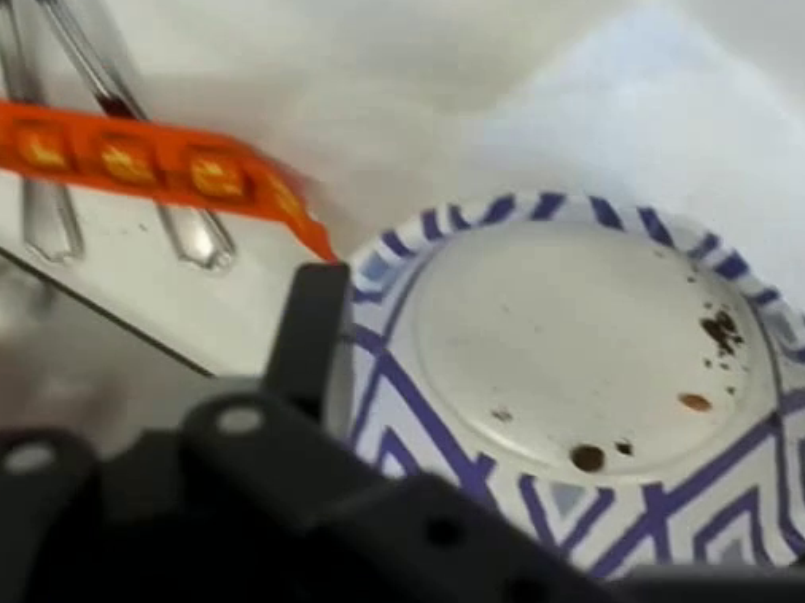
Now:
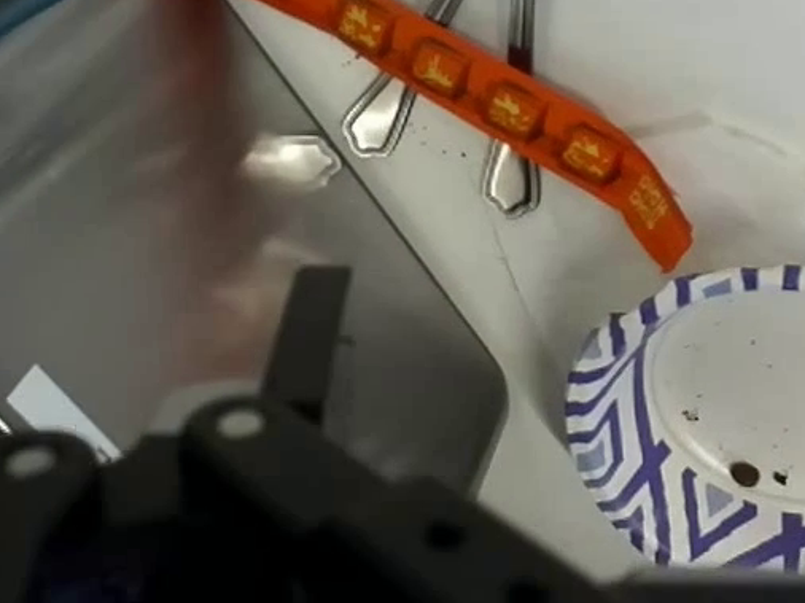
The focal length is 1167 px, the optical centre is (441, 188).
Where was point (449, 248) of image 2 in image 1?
[188, 328]
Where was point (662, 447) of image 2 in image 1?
[483, 461]
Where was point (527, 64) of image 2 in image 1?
[127, 109]
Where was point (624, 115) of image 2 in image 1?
[237, 121]
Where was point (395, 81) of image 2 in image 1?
[35, 179]
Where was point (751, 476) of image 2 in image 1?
[595, 457]
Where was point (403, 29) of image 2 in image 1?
out of view
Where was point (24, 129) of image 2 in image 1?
out of view
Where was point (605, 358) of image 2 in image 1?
hidden
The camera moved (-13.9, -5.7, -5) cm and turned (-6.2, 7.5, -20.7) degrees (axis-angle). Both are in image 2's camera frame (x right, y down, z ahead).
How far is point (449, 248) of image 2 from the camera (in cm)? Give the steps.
Same point in image 1: (188, 328)
Lens distortion: small
Corrected for the turn = (188, 328) rotated by (6.2, -7.5, 20.7) degrees = (15, 77)
Disparity in x = 15 - 449 = -434 px
Pixels from centre = 15 - 441 = -426 px
Depth = (focal length · move right - pixels from centre · move ahead) / disparity = (1167 · (-13.9) - (-426) · (-5)) / (-434) = (-16221.3 - 2130) / (-434) = -18351.3 / (-434) = 42.3 cm
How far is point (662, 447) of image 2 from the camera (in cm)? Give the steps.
Same point in image 1: (483, 461)
Lens distortion: small
Corrected for the turn = (483, 461) rotated by (6.2, -7.5, 20.7) degrees = (258, 305)
Disparity in x = 258 - 662 = -404 px
Pixels from centre = 258 - 441 = -183 px
Depth = (focal length · move right - pixels from centre · move ahead) / disparity = (1167 · (-13.9) - (-183) · (-5)) / (-404) = (-16221.3 - 915) / (-404) = -17136.3 / (-404) = 42.4 cm
